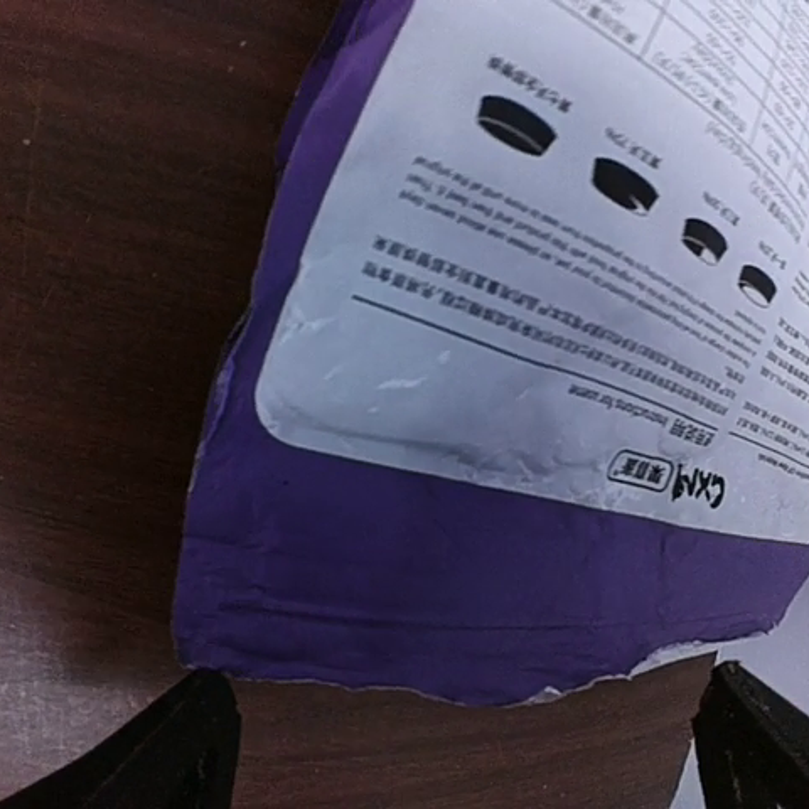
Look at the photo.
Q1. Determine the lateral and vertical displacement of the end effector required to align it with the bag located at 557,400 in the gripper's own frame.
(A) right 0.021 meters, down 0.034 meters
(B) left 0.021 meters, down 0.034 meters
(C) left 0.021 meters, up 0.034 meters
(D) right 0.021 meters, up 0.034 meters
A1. D

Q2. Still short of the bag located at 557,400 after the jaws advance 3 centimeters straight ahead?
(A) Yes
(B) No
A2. A

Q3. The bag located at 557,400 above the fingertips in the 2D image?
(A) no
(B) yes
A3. B

